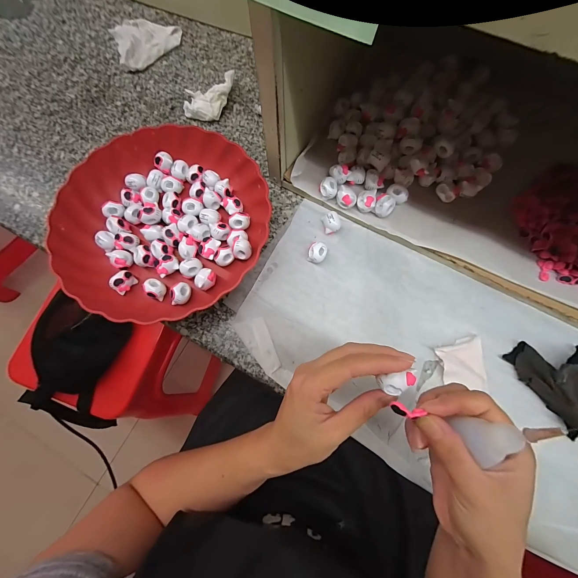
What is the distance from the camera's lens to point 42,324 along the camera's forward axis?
48.8cm

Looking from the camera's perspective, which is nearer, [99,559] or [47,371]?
[99,559]

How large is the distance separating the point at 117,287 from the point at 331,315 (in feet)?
0.83

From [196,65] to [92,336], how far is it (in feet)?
1.75

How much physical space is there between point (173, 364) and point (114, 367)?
1.811 ft

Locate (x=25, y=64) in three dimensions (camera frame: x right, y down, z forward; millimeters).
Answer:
(-457, -389, 463)

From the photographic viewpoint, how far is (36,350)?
0.50 metres

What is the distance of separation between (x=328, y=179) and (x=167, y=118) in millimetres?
282

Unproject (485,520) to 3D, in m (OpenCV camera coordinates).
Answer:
(0.119, 0.141, 0.162)

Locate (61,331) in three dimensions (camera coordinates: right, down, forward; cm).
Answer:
(-43.2, 8.2, 50.8)

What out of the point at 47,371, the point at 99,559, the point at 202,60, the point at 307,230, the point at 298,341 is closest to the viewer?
the point at 99,559

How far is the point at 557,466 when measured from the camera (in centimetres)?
27.0

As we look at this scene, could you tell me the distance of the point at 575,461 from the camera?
267 mm

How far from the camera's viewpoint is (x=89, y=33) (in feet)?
1.57

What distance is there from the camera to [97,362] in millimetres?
545

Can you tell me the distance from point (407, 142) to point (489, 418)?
30.7 centimetres

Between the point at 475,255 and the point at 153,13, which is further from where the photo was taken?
the point at 153,13

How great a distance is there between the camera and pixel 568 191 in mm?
326

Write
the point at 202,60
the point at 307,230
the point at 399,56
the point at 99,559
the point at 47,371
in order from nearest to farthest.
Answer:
the point at 99,559, the point at 307,230, the point at 399,56, the point at 202,60, the point at 47,371

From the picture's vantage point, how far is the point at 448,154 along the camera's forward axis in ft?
1.06

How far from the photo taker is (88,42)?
469mm

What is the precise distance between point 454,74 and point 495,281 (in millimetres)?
291

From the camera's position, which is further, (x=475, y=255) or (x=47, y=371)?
(x=47, y=371)
